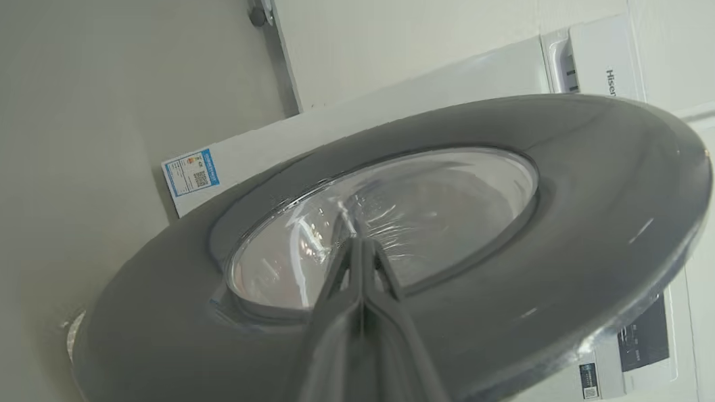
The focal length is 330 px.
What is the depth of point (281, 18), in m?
1.053
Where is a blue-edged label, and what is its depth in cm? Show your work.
Position in the image: (192, 171)
Edge pixels: (185, 155), (196, 191)
Size in the image = sqrt((196 - 185)**2 + (191 - 155)**2) = 38 px
Physical size ~ 7.0 cm
Depth = focal length * physical size / size in the image = 330 * 7.0 / 38 = 60.8 cm
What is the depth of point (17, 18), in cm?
42.8
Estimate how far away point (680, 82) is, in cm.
81.9
